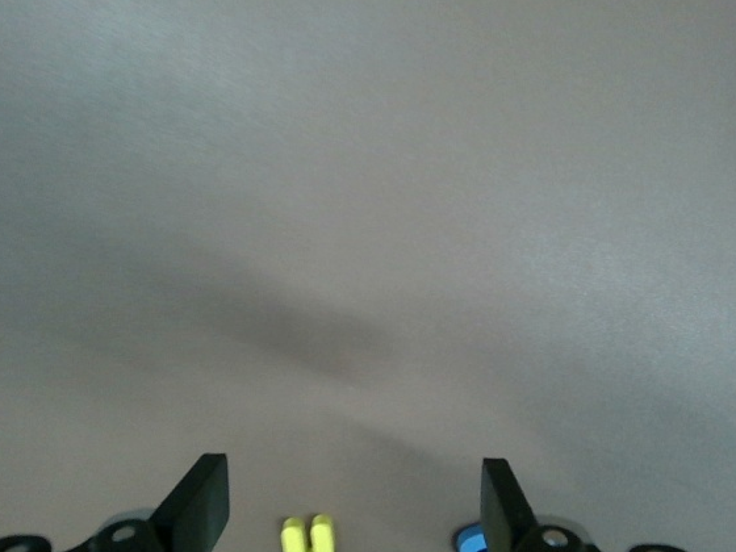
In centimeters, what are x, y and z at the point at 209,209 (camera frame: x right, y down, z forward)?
(-7.0, -2.9, 22.9)

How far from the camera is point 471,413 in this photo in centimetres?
24.0

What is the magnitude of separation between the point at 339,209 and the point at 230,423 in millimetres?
114

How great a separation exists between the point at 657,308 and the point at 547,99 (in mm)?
109

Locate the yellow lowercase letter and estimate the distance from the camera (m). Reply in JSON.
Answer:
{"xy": [306, 550], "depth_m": 0.247}

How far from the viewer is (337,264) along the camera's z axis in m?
0.232

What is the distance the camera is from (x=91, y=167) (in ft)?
0.747

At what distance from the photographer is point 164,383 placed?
240 millimetres

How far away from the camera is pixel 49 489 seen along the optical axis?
0.248m

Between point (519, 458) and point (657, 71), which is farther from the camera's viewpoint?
point (519, 458)

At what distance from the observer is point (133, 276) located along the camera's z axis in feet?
0.767

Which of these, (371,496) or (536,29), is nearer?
(536,29)

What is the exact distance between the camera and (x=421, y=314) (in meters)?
0.234

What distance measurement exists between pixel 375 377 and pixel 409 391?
0.017m

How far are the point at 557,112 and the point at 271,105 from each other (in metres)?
0.124

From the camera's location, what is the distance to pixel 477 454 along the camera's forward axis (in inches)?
9.56

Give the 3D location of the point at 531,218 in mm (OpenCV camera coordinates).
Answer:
(74, -26, 227)
